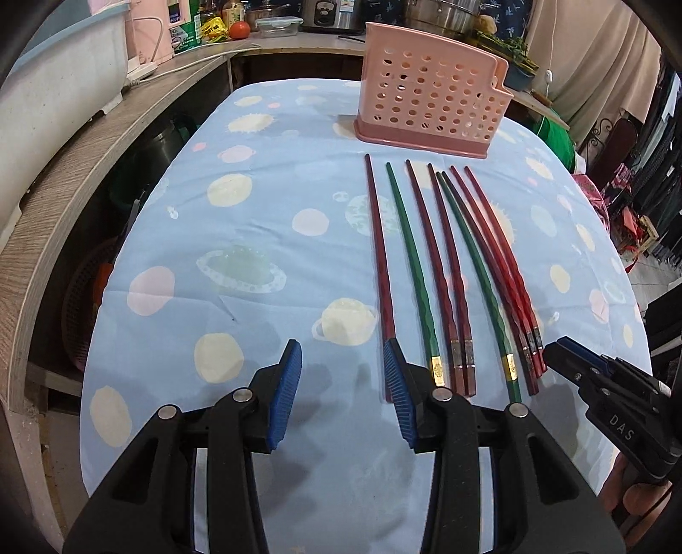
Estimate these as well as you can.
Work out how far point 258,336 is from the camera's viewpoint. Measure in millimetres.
~159 mm
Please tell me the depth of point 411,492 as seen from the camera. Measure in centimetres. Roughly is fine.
~12 cm
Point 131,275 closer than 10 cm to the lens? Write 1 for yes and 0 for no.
0
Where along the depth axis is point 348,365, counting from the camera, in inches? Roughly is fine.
~6 in
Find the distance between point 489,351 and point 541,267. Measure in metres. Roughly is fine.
~0.12 m
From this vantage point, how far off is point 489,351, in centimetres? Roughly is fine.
~16 cm
